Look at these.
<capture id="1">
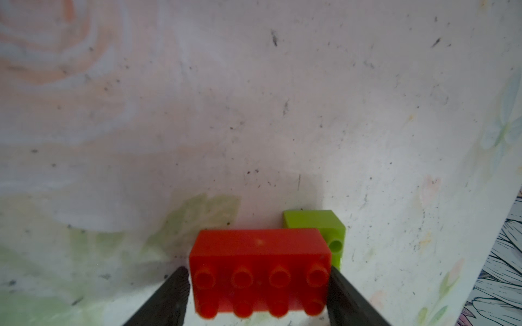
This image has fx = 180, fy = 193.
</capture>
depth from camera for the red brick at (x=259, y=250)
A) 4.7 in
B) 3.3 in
B) 3.3 in
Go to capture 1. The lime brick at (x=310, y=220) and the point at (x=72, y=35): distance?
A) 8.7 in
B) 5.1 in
B) 5.1 in
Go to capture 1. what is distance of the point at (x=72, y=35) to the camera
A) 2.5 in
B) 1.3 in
A) 2.5 in
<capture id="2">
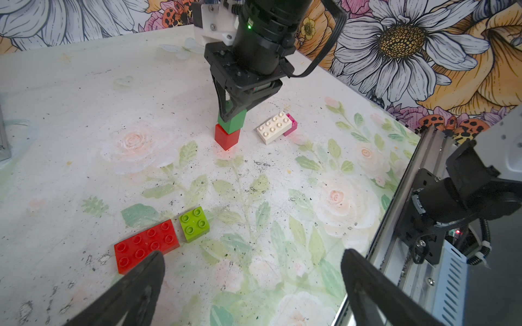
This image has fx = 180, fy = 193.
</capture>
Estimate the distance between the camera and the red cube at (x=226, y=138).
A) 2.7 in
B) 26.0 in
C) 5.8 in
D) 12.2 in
D) 12.2 in
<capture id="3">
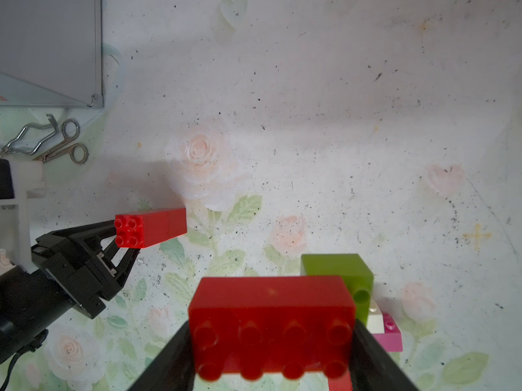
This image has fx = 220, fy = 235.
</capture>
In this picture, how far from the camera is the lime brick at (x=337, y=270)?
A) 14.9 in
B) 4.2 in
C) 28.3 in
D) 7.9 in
B) 4.2 in
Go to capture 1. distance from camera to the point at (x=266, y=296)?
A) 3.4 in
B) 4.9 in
A) 3.4 in
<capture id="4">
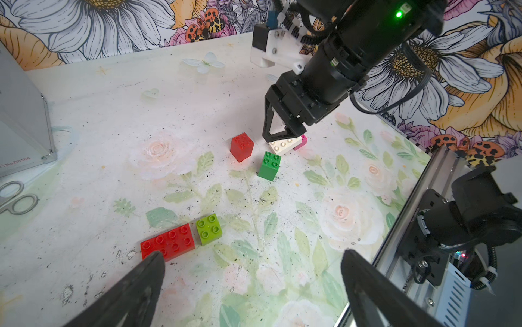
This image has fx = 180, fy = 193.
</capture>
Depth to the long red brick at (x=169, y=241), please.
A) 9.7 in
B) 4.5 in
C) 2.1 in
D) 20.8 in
A) 9.7 in
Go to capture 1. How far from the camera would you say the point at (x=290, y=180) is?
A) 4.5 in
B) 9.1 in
A) 4.5 in
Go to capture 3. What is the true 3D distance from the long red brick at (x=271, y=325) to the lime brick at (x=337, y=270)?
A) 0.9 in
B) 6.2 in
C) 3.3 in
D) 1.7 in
D) 1.7 in
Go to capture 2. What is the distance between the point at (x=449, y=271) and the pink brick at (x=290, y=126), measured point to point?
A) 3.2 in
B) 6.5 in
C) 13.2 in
C) 13.2 in
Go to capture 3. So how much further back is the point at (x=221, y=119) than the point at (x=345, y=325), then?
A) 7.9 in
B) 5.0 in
A) 7.9 in
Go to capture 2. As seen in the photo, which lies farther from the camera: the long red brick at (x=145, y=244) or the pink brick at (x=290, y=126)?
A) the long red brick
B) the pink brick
B) the pink brick
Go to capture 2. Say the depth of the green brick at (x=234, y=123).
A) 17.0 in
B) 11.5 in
B) 11.5 in
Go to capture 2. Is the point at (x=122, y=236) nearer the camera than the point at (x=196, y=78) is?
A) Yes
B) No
A) Yes
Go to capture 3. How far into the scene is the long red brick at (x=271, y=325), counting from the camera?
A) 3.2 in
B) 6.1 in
A) 3.2 in
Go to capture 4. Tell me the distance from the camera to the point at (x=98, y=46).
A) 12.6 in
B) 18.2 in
B) 18.2 in
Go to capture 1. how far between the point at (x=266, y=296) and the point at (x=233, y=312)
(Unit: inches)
0.7 in
